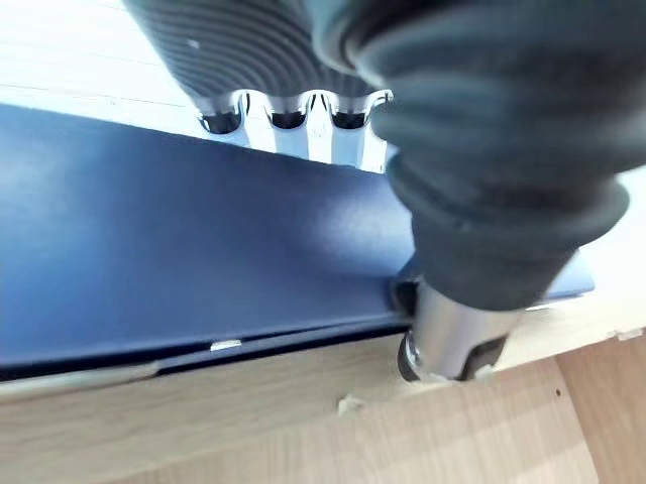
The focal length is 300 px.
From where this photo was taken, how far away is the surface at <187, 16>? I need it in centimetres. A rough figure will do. 6 cm.
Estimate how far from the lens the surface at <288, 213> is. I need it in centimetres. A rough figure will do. 10 cm.
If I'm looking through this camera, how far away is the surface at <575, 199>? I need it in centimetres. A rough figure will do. 5 cm.
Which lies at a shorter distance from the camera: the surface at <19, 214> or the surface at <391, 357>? The surface at <19, 214>.
